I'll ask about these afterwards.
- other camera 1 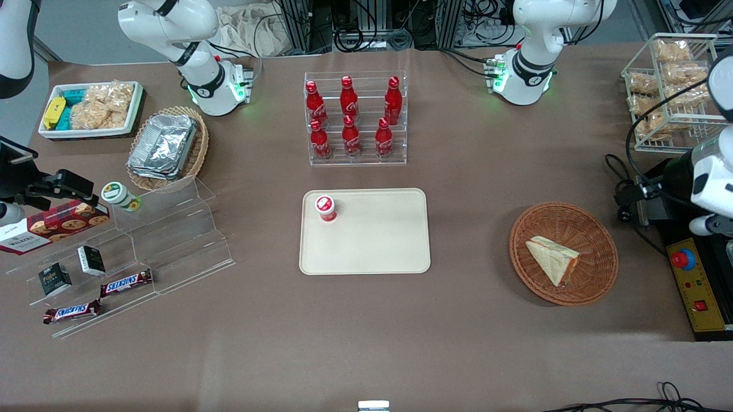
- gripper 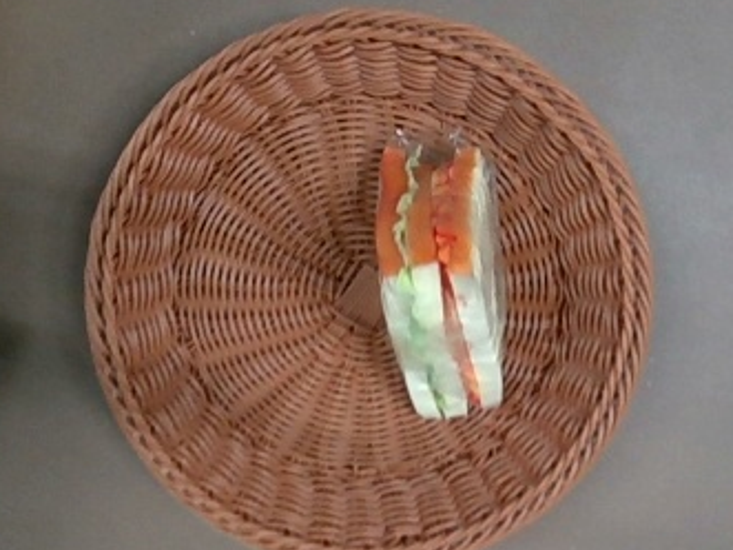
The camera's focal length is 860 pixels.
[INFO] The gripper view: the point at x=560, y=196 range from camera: 465 mm
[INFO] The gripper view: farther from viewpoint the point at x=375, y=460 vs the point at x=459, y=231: The point at x=375, y=460
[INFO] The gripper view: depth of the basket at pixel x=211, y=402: 495 mm
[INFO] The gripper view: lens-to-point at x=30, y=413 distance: 505 mm
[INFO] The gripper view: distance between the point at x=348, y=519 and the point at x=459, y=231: 192 mm
